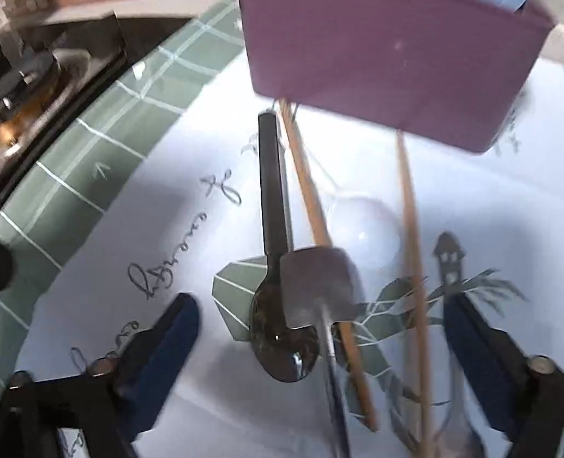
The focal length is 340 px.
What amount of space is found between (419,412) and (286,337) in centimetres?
7.2

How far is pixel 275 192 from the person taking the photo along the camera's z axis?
190mm

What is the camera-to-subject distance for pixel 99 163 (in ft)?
0.695

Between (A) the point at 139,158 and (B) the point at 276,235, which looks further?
(A) the point at 139,158

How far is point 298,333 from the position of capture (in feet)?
0.500

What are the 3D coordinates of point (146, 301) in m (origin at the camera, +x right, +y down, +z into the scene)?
(-0.073, 0.039, 0.167)

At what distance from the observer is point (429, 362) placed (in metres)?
0.139

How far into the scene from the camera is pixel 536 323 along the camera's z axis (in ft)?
0.450

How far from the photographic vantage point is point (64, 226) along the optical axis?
0.189 metres

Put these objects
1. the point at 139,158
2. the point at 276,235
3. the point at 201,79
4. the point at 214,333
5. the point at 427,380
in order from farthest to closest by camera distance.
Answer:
the point at 201,79 > the point at 139,158 > the point at 276,235 > the point at 214,333 > the point at 427,380

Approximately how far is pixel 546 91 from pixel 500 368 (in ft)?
0.949

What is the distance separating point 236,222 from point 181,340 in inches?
3.93

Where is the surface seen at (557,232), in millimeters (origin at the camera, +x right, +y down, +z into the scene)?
(171, 6, 159)

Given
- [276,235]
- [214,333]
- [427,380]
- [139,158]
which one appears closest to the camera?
[427,380]

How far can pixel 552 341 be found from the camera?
130mm

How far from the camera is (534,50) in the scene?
0.118m

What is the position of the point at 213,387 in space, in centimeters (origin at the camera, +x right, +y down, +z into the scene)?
(-3.4, 7.4, 14.3)

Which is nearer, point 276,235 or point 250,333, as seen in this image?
point 250,333

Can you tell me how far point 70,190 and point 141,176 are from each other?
5.6 cm

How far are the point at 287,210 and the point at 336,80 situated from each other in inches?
3.46

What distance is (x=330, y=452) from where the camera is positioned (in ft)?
0.406

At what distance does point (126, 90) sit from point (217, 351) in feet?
0.715

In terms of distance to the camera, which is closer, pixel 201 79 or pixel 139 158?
pixel 139 158
